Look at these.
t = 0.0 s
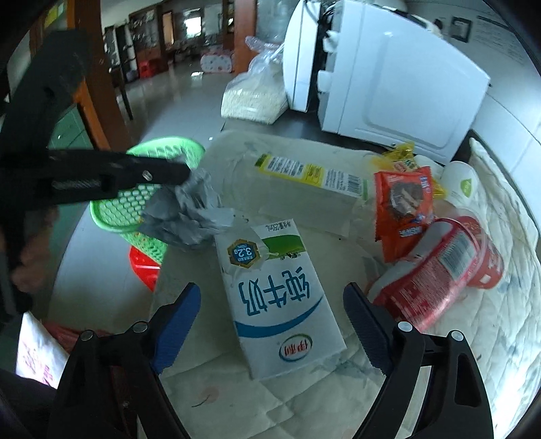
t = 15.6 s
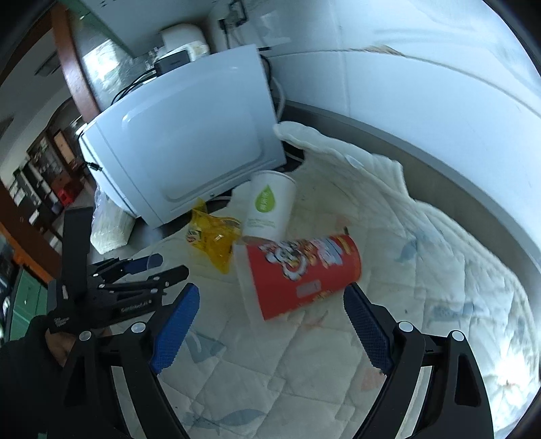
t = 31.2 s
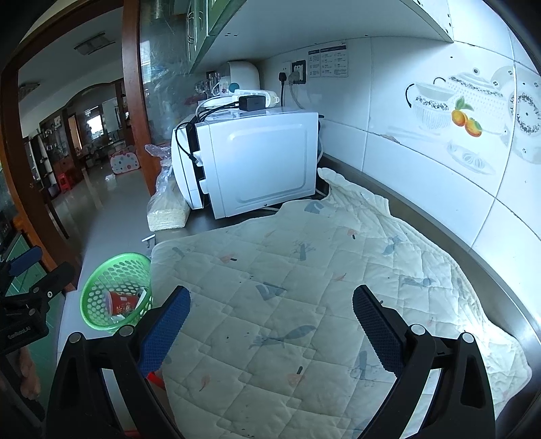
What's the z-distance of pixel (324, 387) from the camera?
215 millimeters
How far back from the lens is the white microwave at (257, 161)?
463 millimeters
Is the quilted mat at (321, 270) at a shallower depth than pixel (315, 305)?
no
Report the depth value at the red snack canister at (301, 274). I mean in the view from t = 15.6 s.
172 millimeters
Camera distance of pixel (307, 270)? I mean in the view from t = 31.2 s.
388 millimeters
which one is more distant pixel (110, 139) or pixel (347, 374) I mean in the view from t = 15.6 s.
pixel (110, 139)
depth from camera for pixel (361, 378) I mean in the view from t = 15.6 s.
149 millimeters
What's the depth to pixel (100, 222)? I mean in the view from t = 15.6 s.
346 millimeters
